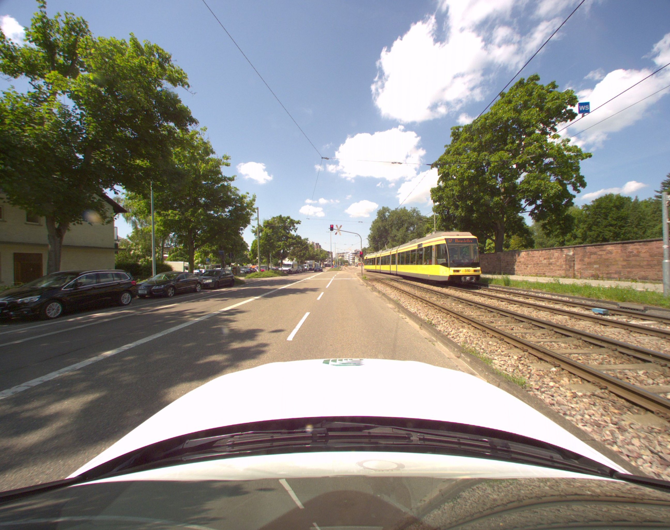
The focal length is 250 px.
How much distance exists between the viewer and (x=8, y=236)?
15.0 meters

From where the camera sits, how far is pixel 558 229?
23.5 meters

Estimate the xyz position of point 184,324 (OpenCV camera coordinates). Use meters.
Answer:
(-4.11, 1.58, 6.64)

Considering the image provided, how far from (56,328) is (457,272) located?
16.2 m

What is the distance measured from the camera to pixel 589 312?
7486 mm

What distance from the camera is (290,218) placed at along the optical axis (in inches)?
2023

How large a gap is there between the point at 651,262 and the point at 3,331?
24699 millimetres

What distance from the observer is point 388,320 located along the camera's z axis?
6919mm

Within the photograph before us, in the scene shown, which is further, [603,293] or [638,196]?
[638,196]

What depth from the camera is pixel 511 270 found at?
21635mm

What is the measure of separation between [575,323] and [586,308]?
2.76m

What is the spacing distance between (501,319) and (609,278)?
1236cm

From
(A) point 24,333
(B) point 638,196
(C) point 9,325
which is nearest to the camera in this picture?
(A) point 24,333

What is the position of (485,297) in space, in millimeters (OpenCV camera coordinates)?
(6252, 1463, 10752)

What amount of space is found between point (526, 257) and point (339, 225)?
62.5 ft

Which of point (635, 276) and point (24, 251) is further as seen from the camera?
point (24, 251)

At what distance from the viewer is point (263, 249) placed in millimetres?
40604

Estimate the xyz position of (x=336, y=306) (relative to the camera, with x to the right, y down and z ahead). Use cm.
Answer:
(-11, 157, 938)

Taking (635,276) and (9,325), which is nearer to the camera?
(9,325)

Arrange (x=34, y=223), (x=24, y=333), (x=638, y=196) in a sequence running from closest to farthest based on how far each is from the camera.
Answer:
(x=24, y=333) < (x=34, y=223) < (x=638, y=196)

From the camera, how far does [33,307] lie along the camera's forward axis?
7961mm

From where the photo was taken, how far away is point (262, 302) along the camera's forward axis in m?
10.3

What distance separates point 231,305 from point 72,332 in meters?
4.27
